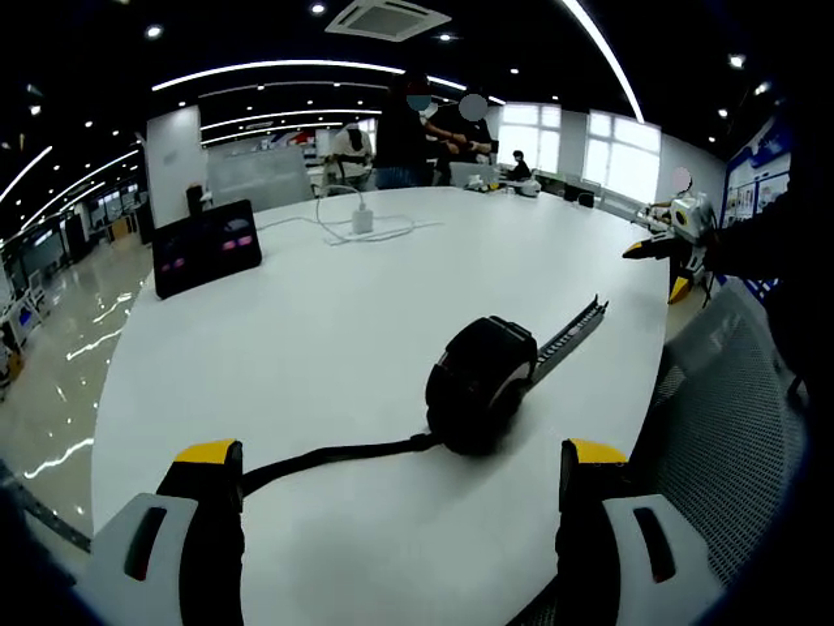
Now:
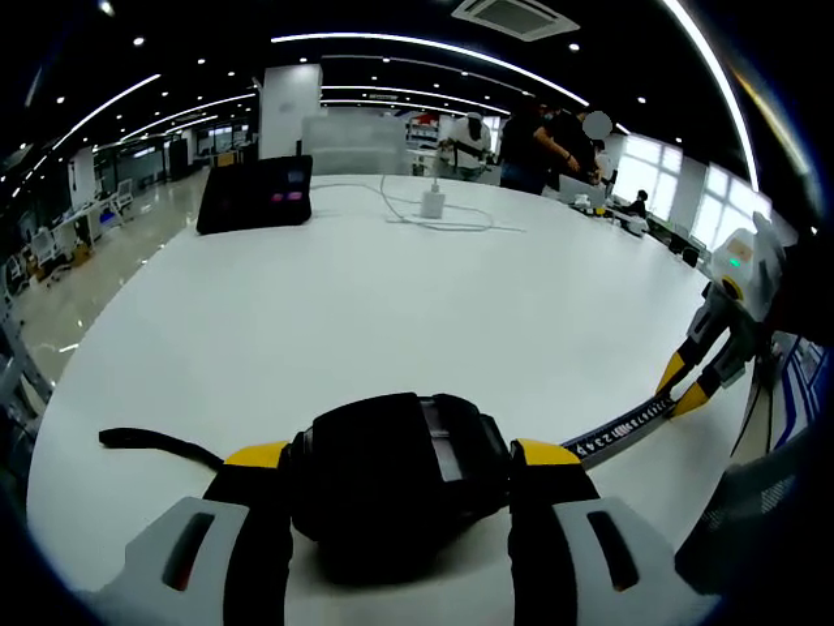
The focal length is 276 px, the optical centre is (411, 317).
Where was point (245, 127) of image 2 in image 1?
[132, 187]
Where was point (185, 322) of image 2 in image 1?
[215, 375]
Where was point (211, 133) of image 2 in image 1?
[101, 202]
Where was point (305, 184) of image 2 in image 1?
[251, 227]
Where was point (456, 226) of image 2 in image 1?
[388, 234]
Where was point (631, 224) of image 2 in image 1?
[525, 189]
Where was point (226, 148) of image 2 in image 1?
[117, 214]
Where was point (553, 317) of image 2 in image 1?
[494, 281]
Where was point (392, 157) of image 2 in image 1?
[297, 183]
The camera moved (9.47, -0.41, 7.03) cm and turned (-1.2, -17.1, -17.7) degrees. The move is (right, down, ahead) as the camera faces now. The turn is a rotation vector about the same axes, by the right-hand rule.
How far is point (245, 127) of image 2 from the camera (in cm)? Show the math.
Match in image 1: (132, 187)
Lens distortion: too large to triangulate
Depth ≈ 354.8 cm
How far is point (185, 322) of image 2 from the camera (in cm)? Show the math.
Match in image 1: (215, 375)
Lens distortion: too large to triangulate
Depth ≈ 21.2 cm
